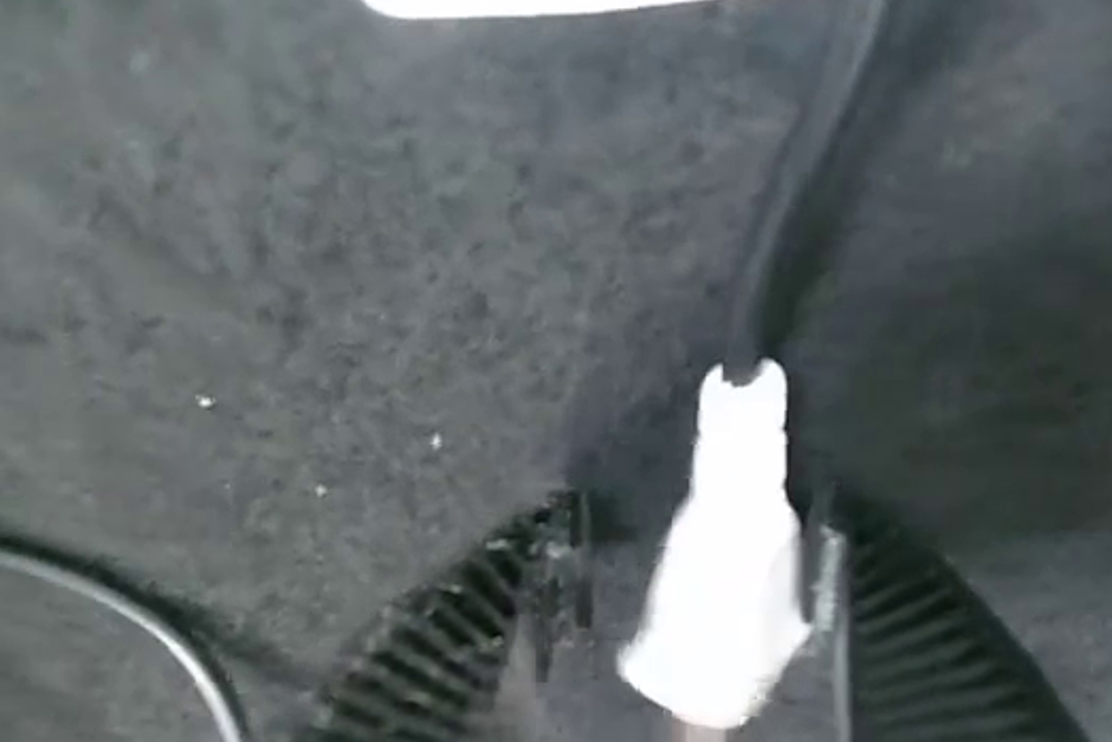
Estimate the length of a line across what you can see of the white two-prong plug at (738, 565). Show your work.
Real size ≈ 1.8 cm
Edges: (662, 542), (804, 586)
Apparent size = √((804 - 662)² + (586 - 542)²) = 149 px
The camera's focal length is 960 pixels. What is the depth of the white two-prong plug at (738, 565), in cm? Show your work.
Distance = focal length × real size / apparent size = 960 × 1.8 / 149 = 11.6 cm
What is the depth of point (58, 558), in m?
0.128
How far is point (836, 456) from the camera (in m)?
0.110
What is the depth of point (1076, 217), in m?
0.093
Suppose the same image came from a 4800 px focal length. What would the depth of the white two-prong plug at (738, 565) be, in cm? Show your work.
Distance = focal length × real size / apparent size = 4800 × 1.8 / 149 = 58.0 cm
